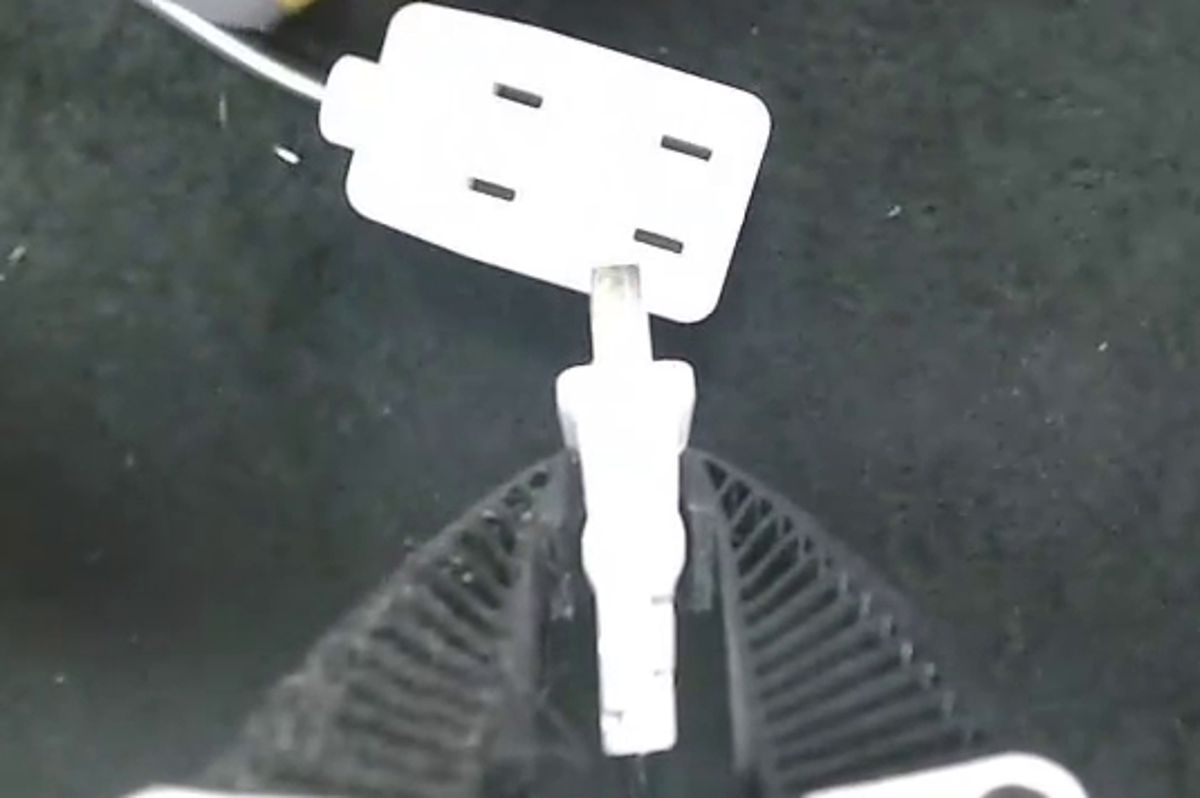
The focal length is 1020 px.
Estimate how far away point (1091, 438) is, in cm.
14.8
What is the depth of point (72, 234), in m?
0.143
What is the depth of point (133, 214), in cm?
14.3
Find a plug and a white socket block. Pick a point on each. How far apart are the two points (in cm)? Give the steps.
Plug: pixel (624, 422), depth ≈ 12.1 cm
White socket block: pixel (555, 166), depth ≈ 12.8 cm
Offset across the image ≈ 3.3 cm
Depth offset = 12.8 - 12.1 = 0.7 cm
Distance = √(offset across the image² + depth offset²) = √(3.3² + 0.7²) = 3.4 cm
